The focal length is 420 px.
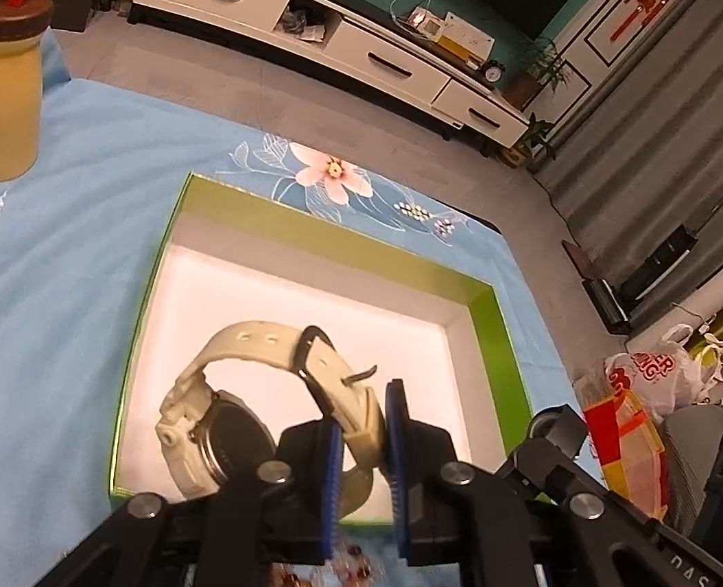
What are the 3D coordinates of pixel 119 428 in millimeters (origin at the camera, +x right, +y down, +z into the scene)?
(-100, 56, 146)

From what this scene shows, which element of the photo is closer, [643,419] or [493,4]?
[643,419]

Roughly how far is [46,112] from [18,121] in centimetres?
9.9

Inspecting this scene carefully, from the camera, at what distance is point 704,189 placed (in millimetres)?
1629

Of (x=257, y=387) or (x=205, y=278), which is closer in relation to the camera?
(x=257, y=387)

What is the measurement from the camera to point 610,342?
177.9cm

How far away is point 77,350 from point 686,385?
1.289 meters

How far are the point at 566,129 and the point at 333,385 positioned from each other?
9.501ft

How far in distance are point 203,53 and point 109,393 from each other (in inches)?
63.12

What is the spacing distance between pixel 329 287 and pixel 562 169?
264.0 centimetres

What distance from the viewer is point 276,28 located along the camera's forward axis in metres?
1.470

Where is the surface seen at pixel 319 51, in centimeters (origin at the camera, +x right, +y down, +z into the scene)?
(-18.0, -101.9, 156.6)

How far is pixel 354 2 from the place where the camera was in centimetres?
150.6

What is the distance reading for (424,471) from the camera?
3.39 inches

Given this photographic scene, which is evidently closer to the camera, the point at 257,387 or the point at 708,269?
the point at 257,387

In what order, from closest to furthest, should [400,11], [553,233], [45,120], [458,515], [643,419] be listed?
[458,515], [45,120], [643,419], [400,11], [553,233]

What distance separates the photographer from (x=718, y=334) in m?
1.483

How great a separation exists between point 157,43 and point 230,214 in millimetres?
1495

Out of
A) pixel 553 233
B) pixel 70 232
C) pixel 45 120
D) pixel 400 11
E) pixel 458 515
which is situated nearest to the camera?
pixel 458 515

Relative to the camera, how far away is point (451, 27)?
179.4cm

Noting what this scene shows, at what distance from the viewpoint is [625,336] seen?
6.301 ft

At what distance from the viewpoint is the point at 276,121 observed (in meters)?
1.367

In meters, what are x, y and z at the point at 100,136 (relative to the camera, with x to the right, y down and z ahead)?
(-0.241, -0.144, 0.315)
